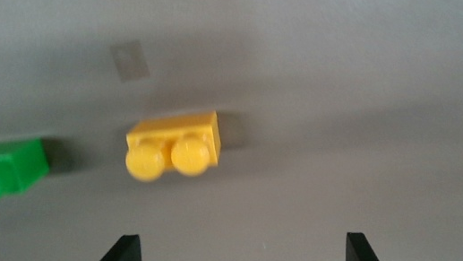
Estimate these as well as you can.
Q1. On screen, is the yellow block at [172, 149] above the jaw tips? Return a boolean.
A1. True

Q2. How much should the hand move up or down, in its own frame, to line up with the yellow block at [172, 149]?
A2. Up by 24 mm

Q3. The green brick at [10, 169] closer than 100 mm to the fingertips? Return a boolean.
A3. False

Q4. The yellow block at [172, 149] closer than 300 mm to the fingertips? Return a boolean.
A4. True

